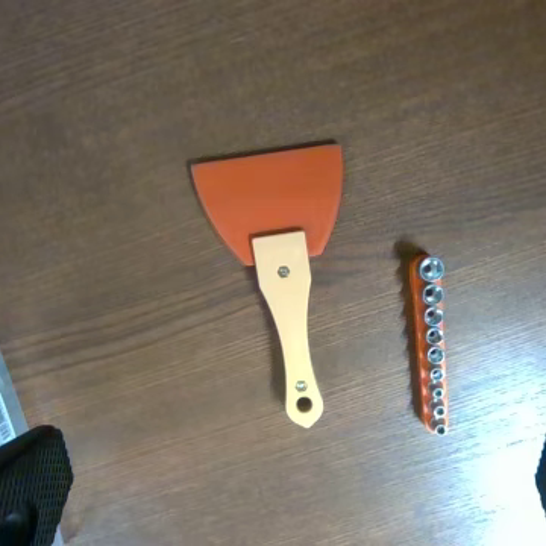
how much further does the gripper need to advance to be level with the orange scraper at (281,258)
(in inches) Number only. 8.6
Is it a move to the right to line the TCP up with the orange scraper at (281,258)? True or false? false
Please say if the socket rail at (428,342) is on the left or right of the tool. right
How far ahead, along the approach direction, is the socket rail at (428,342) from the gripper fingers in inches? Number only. 8.1
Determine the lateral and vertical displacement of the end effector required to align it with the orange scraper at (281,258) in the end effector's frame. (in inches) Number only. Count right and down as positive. (-0.5, 2.1)
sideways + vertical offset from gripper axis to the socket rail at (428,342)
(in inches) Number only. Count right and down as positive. (3.3, 4.2)
